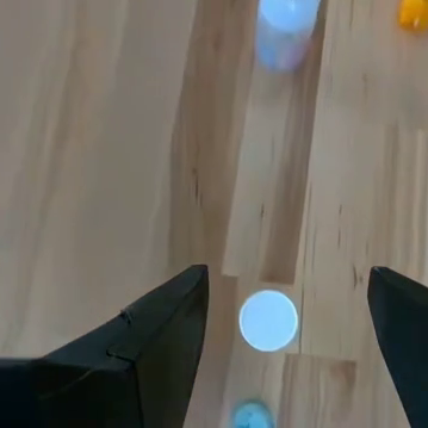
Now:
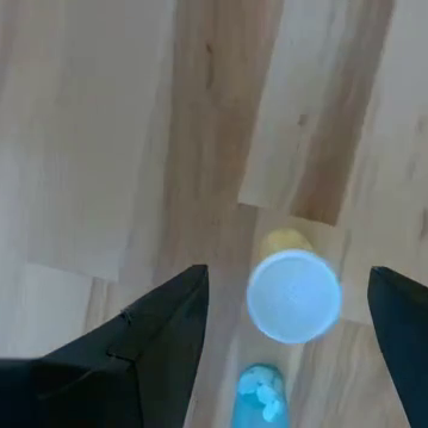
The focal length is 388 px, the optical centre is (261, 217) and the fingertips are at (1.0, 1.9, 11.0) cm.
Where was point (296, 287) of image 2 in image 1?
[271, 313]
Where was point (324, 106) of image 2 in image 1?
[276, 201]
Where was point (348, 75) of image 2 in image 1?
[289, 179]
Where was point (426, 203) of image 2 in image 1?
[353, 262]
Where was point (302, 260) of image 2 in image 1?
[274, 296]
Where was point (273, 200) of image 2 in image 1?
[247, 271]
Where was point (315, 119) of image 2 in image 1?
[270, 211]
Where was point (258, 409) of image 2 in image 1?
out of view
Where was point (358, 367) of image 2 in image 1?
[325, 393]
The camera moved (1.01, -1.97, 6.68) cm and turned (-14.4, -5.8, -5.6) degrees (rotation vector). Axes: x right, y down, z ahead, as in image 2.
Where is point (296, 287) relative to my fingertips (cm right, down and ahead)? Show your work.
Match in image 1: (271, 313)
Lens distortion: small
Without the rotation = (271, 313) rotated by (14.4, 5.8, 5.6) degrees = (305, 216)
Disparity in y = 216 - 287 = -71 px
Pixels from centre = 216 - 217 = -1 px
Depth = (focal length * move down - pixels from centre * move ahead) / disparity = (388 * (-1.97) - (-1) * 6.68) / (-71) = (-764.36 - (-6.68)) / (-71) = -757.68 / (-71) = 10.7 cm
Right of the camera = (x - centre x) * depth / focal length = (296 - 261) * 10.7 / 388 = 1.0 cm
Down from the camera = (y - centre y) * depth / focal length = (287 - 217) * 10.7 / 388 = 1.9 cm
Offset = (right, down, depth) - fingertips = (1.0, 1.9, 10.7) - (1.0, 1.9, 11.0) = (0.0, 0.0, -0.3) cm
Would closing now pinch that exact spot? yes
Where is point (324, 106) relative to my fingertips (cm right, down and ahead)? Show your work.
Match in image 1: (276, 201)
Lens distortion: small
Without the rotation = (276, 201) rotated by (14.4, 5.8, 5.6) degrees = (324, 103)
Disparity in y = 103 - 106 = -3 px, too small to triangulate
Estimated depth ~ 16.4 cm
Right of the camera = (x - centre x) * depth / focal length = (324 - 261) * 16.4 / 388 = 2.7 cm
Down from the camera = (y - centre y) * depth / focal length = (106 - 217) * 16.4 / 388 = -4.7 cm
Offset = (right, down, depth) - fingertips = (2.7, -4.7, 16.4) - (1.0, 1.9, 11.0) = (1.7, -6.6, 5.4) cm
Would closing now pinch that exact spot? no
